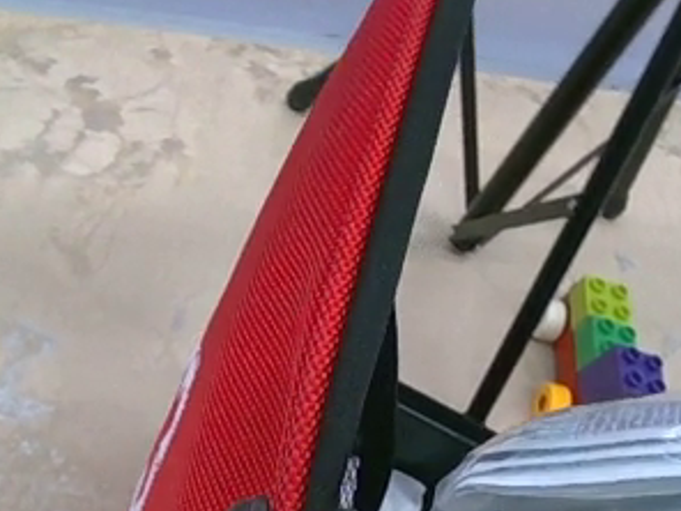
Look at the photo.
what is distance of the spot at pixel (268, 505) to the camera
Give it in mm. Format: JSON
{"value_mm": 133}
What's the straight distance from the spot at pixel (116, 392) over to the spot at pixel (10, 397)? Give it in mm. Format: JSON
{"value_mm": 51}
Is the camera closer to the spot at pixel (10, 397) than to the spot at pixel (594, 21)? Format: JSON
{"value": true}
Can you tell how far the spot at pixel (65, 222) is from the camera? Give it in mm. Format: JSON
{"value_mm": 504}
Any idea how far the spot at pixel (594, 21) is from the spot at pixel (507, 394)? Give it in mm. Format: JSON
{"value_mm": 345}
How far does the camera sit from the spot at pixel (116, 392)? Give it in mm. Format: JSON
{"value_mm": 454}
Please report the distance between the lens and the spot at pixel (300, 328). Give it in mm. Format: JSON
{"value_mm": 155}
What distance separates the spot at pixel (507, 394) from the camera? Give it in mm. Format: JSON
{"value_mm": 538}
